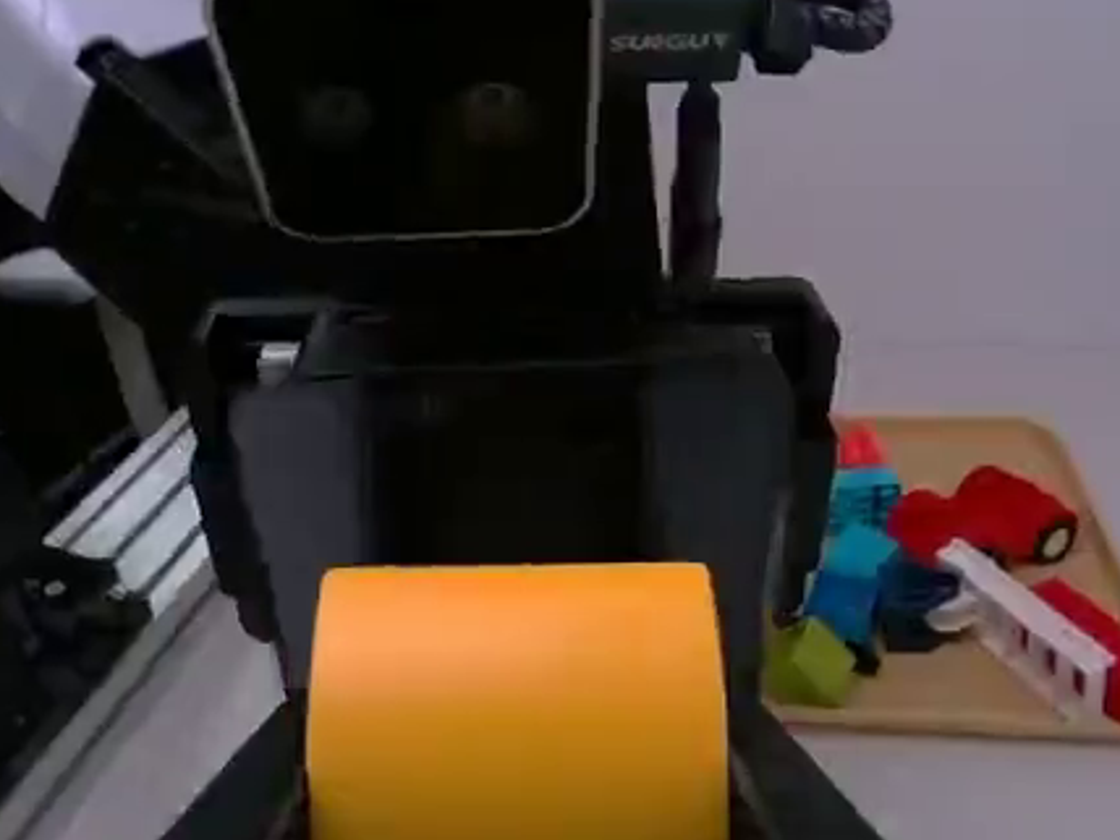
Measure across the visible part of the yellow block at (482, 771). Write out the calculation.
True size ≈ 3.1 cm
Edge pixels: (310, 771), (726, 771)
Size in pixels = 726 − 310 = 416 px
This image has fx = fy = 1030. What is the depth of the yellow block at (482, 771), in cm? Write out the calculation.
Distance from the camera = focal length × true size ÷ size in pixels = 1030 × 3.1 ÷ 416 = 7.7 cm
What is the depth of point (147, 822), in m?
0.47
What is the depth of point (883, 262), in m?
0.78
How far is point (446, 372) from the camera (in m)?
0.14
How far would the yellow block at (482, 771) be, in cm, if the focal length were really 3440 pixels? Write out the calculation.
Distance from the camera = focal length × true size ÷ size in pixels = 3440 × 3.1 ÷ 416 = 25.6 cm
